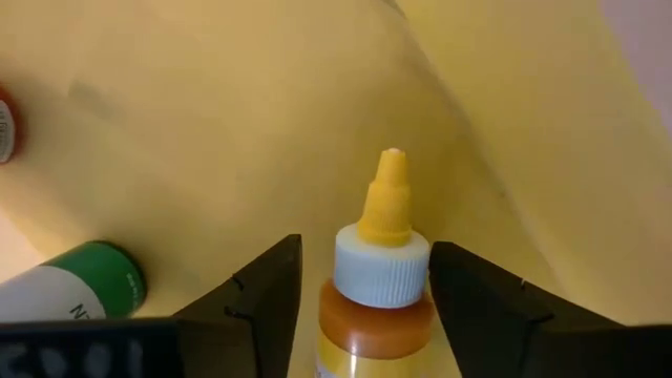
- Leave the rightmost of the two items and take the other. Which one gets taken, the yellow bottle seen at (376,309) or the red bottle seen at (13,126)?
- The red bottle.
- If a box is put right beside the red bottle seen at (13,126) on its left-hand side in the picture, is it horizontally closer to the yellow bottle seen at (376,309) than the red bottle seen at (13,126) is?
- No.
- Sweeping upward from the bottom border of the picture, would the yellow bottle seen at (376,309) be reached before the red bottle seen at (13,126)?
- Yes.
